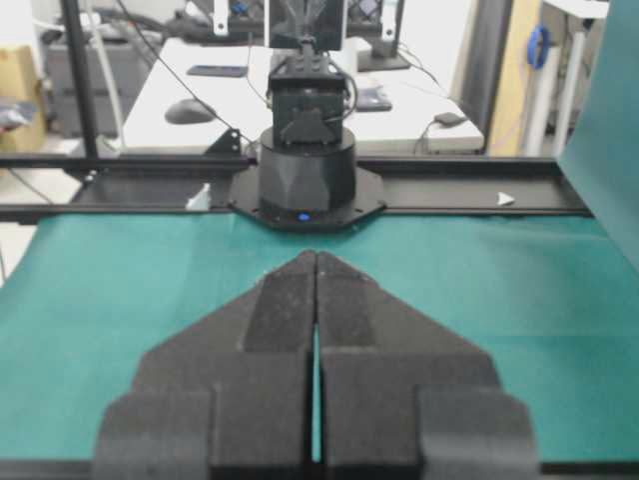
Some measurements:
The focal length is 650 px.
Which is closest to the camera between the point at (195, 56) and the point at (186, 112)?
point at (186, 112)

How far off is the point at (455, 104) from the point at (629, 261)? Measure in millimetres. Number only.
620

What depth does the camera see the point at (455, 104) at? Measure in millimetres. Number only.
1272

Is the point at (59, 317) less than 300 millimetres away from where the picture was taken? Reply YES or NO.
NO.

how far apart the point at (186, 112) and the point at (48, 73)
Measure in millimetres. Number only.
2341

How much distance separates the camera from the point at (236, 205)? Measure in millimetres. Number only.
815

